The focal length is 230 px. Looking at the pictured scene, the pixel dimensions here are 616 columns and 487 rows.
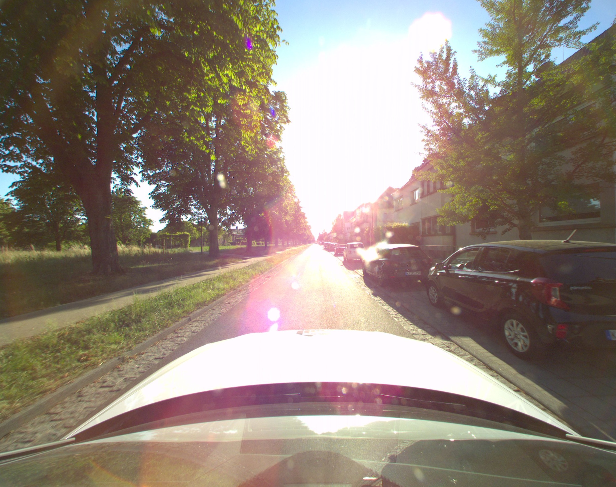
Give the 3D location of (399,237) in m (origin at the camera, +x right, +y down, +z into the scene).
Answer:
(7.12, -0.34, 18.75)

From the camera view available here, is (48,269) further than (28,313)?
Yes

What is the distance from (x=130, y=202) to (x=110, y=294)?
30.5 feet

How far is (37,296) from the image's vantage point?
6.00 metres

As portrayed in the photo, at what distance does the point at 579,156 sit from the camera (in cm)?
608

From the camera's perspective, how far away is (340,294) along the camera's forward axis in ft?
22.4

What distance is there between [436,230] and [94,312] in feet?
60.5

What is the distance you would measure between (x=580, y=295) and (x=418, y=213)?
19983 millimetres

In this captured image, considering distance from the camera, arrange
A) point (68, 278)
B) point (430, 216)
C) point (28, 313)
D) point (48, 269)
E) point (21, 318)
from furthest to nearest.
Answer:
point (430, 216) → point (48, 269) → point (68, 278) → point (28, 313) → point (21, 318)

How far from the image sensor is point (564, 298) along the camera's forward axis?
2.62 meters

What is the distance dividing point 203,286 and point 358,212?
166ft

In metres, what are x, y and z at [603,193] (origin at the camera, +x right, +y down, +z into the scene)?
(9.64, -1.57, 7.62)

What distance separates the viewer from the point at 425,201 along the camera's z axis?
18.3 m

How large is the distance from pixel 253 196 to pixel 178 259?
963 cm

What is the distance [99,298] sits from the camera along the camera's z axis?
21.2 feet

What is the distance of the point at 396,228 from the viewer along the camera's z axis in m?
19.2

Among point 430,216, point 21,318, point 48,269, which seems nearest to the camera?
point 21,318

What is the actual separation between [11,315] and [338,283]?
8438 mm

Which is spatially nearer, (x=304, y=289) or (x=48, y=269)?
(x=304, y=289)

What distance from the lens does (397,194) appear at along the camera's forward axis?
86.9 ft

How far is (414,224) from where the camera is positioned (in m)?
19.6

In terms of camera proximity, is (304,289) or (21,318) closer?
(21,318)

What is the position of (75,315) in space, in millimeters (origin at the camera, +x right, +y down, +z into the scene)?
(-5085, 1550, 4957)
